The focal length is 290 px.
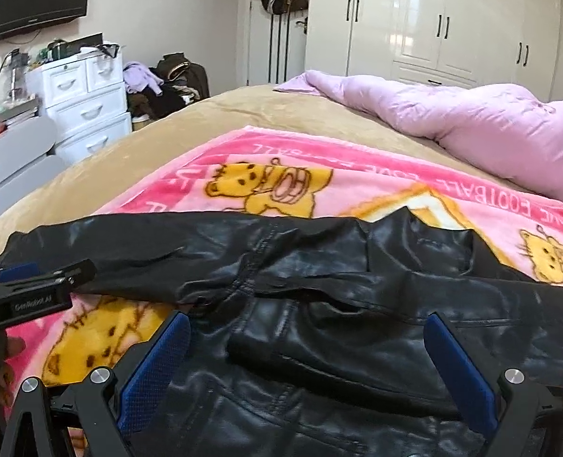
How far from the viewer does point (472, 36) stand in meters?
1.664

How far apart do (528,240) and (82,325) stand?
0.703m

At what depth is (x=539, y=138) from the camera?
516 mm

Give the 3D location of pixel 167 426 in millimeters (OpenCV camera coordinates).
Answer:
(-92, 151, 172)

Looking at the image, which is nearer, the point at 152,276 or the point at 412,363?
the point at 412,363

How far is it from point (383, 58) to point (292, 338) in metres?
2.602

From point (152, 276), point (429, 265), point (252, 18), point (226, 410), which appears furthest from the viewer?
point (252, 18)

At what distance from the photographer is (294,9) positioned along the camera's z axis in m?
2.426

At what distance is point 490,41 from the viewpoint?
161.4cm

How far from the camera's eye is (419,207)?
18.75 inches

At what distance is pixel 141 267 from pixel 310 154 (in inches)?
17.84

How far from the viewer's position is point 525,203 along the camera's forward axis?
47.8cm

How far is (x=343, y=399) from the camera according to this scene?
0.205m

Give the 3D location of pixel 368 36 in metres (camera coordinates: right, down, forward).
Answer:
(0.719, -1.684, 2.034)

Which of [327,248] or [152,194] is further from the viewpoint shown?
[152,194]

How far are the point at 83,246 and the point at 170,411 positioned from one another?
26.5 centimetres

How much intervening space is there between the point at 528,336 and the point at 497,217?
13.13 inches

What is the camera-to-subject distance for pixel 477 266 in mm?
305

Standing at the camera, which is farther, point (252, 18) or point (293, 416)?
point (252, 18)

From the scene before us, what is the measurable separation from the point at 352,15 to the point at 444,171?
2.222m

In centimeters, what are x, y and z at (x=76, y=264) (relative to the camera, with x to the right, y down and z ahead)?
(-16.5, 2.7, 18.9)

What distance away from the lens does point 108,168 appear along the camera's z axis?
23.48 inches

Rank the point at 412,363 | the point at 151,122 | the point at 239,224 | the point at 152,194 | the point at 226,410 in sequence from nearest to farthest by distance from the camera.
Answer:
the point at 226,410
the point at 412,363
the point at 239,224
the point at 152,194
the point at 151,122
